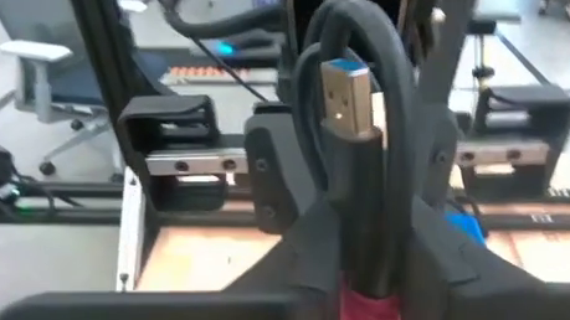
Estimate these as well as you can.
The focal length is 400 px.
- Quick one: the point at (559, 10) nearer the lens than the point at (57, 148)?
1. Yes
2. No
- 2. No
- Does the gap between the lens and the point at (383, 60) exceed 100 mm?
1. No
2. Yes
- 1. No
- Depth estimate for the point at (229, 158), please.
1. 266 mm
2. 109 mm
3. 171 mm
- 3. 171 mm
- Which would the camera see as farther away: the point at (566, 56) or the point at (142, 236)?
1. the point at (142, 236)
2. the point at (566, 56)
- 2. the point at (566, 56)
